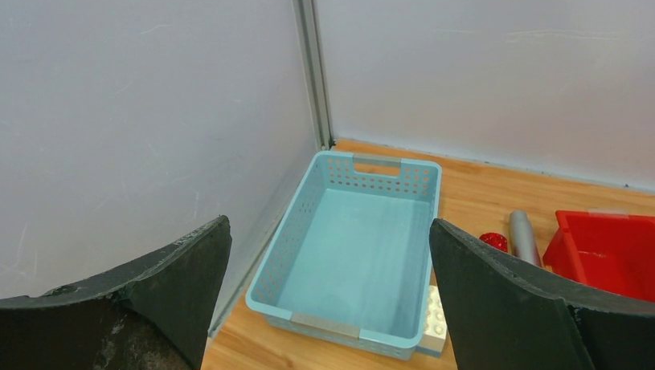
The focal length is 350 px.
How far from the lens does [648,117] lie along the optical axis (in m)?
0.505

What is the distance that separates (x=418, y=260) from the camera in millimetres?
519

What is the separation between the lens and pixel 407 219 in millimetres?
576

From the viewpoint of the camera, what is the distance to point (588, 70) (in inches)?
19.56

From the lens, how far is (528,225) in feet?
1.681

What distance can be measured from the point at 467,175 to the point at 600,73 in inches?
9.72

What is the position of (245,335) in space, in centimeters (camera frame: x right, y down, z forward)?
(-11.1, 20.6, 47.2)

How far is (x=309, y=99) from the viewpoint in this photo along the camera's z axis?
2.299 feet

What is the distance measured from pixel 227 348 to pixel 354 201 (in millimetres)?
306

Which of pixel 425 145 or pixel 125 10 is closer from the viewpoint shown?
pixel 125 10

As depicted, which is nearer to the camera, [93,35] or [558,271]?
[93,35]

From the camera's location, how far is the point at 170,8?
367 millimetres

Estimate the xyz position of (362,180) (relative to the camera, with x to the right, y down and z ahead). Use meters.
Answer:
(0.060, -0.008, 0.608)

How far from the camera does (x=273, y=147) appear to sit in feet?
2.009

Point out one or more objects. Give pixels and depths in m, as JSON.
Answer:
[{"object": "blue basket", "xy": [332, 325], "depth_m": 0.380}]

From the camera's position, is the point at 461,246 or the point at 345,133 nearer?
the point at 461,246

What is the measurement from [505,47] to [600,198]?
29.7 cm

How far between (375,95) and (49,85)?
51.2 cm
